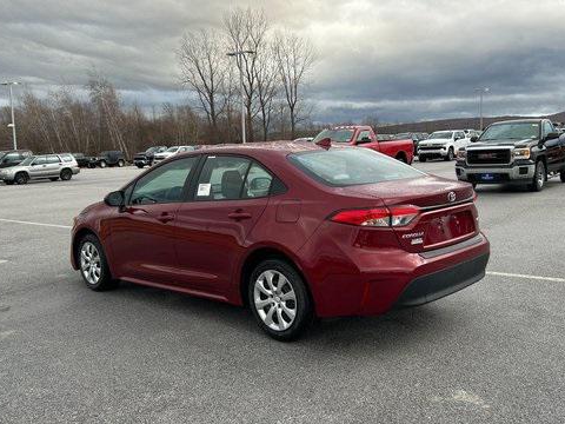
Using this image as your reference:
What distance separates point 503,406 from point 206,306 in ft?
10.0

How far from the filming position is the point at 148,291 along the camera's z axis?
6.40m

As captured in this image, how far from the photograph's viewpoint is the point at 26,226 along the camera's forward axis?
1260 centimetres

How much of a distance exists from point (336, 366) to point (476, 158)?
12129mm

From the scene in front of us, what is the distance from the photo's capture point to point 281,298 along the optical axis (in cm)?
456

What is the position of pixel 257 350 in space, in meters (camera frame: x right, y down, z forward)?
(-0.19, 1.04, 4.46)

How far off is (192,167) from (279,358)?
2.05m

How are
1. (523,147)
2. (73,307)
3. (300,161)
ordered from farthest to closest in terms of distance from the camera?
1. (523,147)
2. (73,307)
3. (300,161)

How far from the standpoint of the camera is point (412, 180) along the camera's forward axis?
15.9 feet

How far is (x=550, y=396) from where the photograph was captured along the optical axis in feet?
11.4

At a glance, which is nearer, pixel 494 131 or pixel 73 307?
pixel 73 307

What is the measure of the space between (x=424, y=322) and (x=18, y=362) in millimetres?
3192

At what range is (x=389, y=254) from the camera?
414cm

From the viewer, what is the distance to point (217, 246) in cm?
494

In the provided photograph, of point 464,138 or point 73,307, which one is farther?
point 464,138

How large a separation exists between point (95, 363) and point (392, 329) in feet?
7.54

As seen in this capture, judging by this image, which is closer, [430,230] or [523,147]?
[430,230]

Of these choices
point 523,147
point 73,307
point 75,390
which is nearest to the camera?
point 75,390

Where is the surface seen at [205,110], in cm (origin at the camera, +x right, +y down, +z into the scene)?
(-936, -1238, 7226)

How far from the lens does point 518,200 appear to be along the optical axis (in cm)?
1351

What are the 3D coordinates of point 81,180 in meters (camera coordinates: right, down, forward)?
(-10.94, -1.70, 32.67)

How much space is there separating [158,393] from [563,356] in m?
2.76

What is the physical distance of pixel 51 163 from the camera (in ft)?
110
